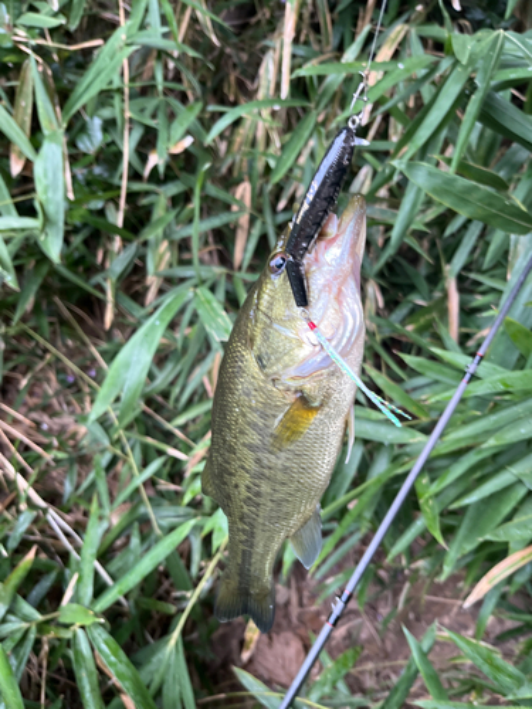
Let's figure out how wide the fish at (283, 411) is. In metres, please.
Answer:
roughly 0.100 m
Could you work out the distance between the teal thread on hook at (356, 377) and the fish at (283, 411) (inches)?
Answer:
Roughly 3.6 in.
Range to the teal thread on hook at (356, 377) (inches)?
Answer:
12.0 in, roughly.
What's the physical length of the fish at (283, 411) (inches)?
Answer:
It measures roughly 12.2 in.
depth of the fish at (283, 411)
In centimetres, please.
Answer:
Maybe 38.2 cm.
